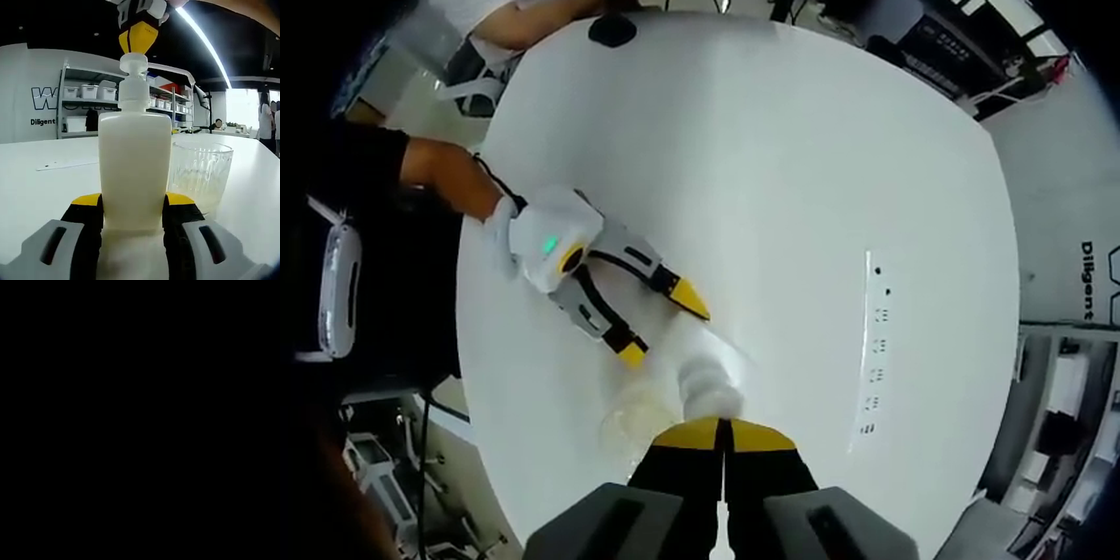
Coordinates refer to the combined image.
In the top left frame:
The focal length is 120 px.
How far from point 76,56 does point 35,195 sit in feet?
9.59

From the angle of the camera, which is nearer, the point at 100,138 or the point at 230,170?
the point at 100,138

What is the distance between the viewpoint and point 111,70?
2620 mm

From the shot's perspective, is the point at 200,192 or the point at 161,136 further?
the point at 200,192

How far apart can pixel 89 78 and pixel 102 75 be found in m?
0.34

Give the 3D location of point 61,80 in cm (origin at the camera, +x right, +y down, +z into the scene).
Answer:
(-117.9, -91.6, 145.3)

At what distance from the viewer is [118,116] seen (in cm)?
8.7

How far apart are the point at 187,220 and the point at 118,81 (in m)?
2.74

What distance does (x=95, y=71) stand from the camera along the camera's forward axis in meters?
1.81

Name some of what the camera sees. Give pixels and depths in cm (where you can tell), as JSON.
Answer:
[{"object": "white desk", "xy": [11, 187]}, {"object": "cup", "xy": [201, 175], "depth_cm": 11.0}, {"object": "pump", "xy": [133, 78], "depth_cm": 10.1}, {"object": "bottle", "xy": [134, 169], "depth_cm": 9.1}]

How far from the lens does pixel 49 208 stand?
11.3 cm

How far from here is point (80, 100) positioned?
171.4cm

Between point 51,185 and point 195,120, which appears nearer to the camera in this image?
point 51,185

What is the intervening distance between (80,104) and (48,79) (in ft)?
2.99

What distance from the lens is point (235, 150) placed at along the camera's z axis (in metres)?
0.48

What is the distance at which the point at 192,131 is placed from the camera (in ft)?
5.03

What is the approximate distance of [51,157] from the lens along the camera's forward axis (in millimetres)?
340

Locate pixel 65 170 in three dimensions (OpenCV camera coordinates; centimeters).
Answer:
(-17.8, 7.2, 25.1)
